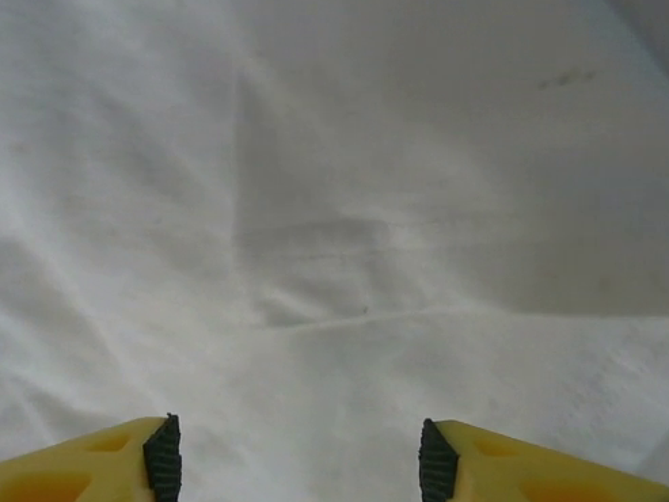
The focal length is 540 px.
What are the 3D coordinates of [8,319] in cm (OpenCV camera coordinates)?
(-10.2, 2.2, 15.9)

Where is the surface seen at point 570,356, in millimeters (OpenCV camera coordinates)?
(52, 23, 121)

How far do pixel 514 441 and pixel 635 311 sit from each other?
0.166 feet

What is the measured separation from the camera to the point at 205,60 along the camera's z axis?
11.8 centimetres

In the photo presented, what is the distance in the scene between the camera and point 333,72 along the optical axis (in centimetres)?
11.2

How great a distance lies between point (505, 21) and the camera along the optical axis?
0.102 metres

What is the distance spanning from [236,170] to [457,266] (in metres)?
0.056

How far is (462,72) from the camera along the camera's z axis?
10.7cm

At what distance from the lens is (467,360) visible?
5.04 inches

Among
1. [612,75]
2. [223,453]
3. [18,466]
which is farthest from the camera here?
[223,453]

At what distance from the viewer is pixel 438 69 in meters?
0.107

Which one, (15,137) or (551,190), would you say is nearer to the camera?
(551,190)

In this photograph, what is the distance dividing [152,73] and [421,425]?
0.109 m

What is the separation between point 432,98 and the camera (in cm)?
11.0

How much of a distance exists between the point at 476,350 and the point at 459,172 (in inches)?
1.66

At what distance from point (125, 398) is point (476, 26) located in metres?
0.141

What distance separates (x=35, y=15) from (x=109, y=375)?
103 millimetres

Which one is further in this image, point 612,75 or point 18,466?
point 612,75

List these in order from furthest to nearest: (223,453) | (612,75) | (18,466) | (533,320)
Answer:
1. (223,453)
2. (533,320)
3. (612,75)
4. (18,466)

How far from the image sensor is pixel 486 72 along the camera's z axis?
10.6cm

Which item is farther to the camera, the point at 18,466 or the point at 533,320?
the point at 533,320

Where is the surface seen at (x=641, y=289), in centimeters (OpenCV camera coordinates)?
(6.2, 0.8, 11.3)

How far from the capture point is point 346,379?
13.8cm
